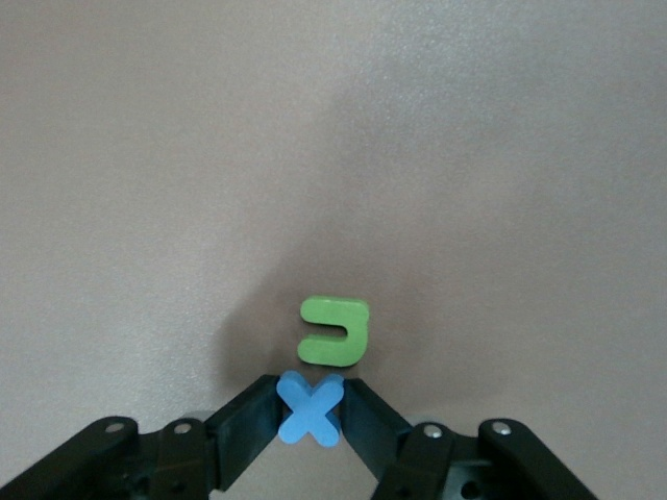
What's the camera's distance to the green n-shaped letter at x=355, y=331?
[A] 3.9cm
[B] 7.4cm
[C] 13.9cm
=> C
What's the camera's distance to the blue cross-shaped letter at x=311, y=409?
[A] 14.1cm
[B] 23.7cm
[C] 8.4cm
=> A
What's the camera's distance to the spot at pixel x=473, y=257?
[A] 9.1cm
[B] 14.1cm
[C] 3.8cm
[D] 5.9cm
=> B
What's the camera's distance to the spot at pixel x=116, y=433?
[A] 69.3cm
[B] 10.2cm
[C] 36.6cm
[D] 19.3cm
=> B
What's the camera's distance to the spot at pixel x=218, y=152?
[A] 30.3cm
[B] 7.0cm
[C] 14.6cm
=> C
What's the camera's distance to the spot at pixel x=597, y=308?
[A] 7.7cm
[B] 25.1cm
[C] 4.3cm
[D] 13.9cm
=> D
